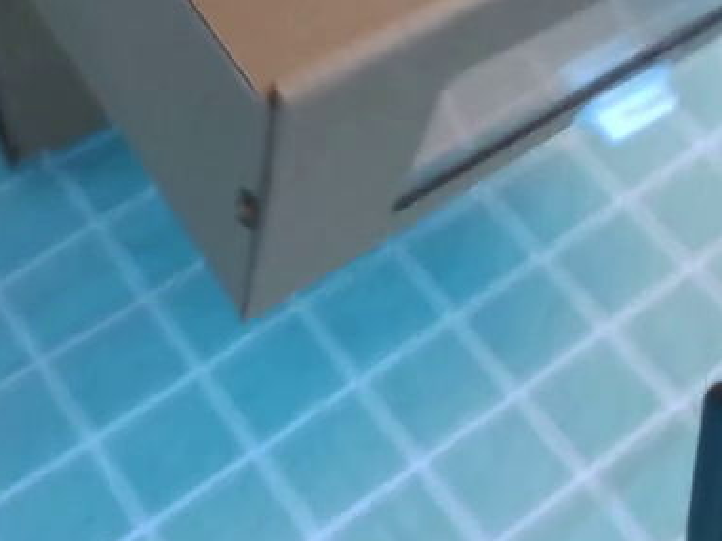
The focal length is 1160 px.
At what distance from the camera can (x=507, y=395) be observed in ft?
1.555

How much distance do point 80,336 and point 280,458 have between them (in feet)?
0.334

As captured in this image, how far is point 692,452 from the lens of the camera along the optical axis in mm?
460

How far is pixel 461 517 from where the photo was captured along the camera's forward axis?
44.9cm

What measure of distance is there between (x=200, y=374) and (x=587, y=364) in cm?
16.0

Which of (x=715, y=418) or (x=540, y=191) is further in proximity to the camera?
(x=540, y=191)

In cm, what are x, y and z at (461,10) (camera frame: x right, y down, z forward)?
(2.3, -6.0, 26.5)

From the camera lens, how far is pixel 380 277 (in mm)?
502

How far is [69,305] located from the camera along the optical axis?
1.632 ft

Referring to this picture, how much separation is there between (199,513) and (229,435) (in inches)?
1.31

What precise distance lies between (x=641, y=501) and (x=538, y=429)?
0.047 metres

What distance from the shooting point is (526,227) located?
51.4cm

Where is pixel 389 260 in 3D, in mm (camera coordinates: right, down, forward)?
(13, -5, 506)

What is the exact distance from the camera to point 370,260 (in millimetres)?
505

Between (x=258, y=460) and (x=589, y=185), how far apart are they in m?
0.194

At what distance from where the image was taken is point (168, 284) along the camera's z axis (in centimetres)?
50.2

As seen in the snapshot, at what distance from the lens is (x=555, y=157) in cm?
53.2

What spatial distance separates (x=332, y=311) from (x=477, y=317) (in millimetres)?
62

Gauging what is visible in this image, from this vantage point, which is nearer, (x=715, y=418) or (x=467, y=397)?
(x=715, y=418)

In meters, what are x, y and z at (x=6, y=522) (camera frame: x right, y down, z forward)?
(-0.135, 0.096, 0.450)
